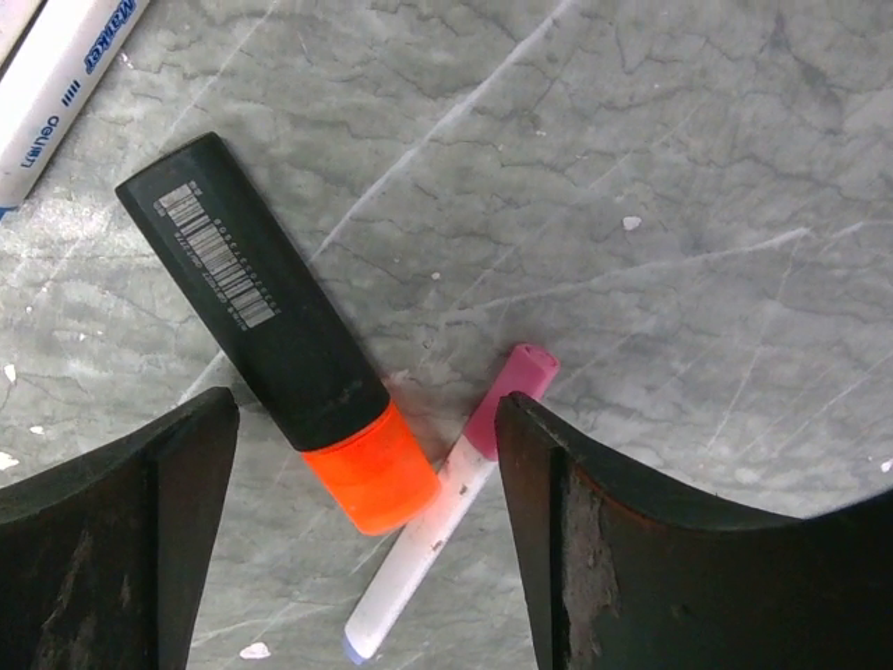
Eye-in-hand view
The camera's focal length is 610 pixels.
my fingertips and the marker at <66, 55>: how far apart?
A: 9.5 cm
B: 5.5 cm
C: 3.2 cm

A: 9.5 cm

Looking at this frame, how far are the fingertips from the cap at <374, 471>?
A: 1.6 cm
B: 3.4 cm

A: 1.6 cm

